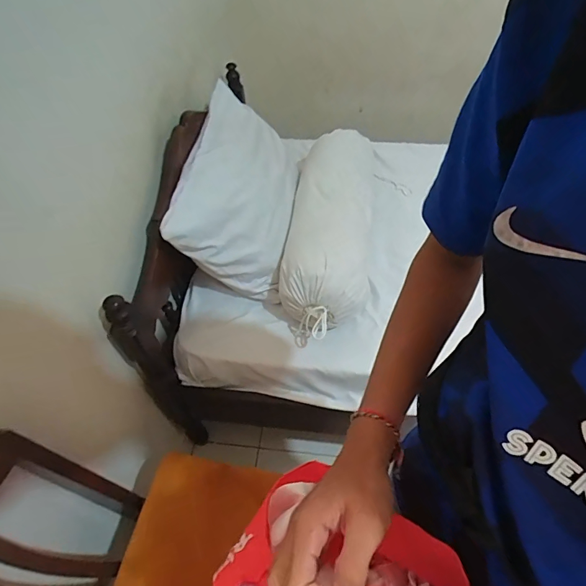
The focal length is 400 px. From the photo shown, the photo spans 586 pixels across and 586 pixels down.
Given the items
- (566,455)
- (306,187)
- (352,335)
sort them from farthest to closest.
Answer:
(306,187) → (352,335) → (566,455)

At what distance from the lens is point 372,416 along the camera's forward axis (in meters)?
0.35

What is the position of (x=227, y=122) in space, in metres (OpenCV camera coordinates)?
(-0.185, -0.481, 1.119)

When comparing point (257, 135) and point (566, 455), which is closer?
point (566, 455)

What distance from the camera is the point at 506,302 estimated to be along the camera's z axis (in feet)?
0.81

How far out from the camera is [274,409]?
101.9 cm

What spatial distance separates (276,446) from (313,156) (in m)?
0.92

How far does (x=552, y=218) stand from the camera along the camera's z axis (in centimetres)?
20.4

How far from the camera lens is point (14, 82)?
0.68m

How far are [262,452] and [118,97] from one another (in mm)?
1073

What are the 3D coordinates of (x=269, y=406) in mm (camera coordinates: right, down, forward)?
(-61, 292, 1017)

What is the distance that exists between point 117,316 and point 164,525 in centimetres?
38.1

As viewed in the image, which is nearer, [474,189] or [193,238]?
[474,189]

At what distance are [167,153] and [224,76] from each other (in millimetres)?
604

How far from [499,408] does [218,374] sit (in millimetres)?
787

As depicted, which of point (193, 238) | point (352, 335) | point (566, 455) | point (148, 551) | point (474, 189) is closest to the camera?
point (566, 455)

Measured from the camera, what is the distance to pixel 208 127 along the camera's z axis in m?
1.03

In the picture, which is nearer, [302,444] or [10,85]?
[10,85]

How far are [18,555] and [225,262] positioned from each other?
0.62 meters

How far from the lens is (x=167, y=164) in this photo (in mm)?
970

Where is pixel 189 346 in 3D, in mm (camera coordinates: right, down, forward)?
(-246, 128, 945)

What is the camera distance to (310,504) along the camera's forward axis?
31.3cm

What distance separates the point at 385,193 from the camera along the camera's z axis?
1.20m
